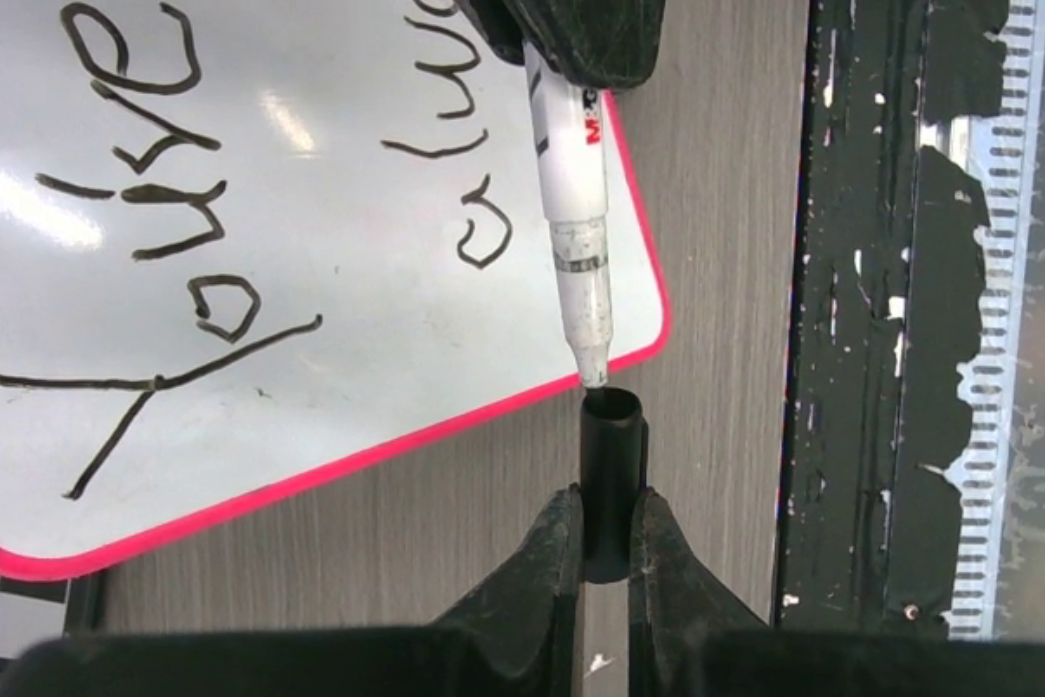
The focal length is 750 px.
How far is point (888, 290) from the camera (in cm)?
42.1
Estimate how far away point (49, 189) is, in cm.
20.5
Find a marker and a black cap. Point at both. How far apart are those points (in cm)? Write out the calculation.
Marker: at (571, 221), depth ≈ 11.1 cm
Black cap: at (614, 451), depth ≈ 13.0 cm
Gap in the image plane ≈ 3.6 cm
Depth gap = 13.0 − 11.1 = 1.9 cm
Straight-line distance = √(gap in the image plane² + depth gap²) = √(3.6² + 1.9²) = 4.1 cm
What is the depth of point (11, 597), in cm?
39.7
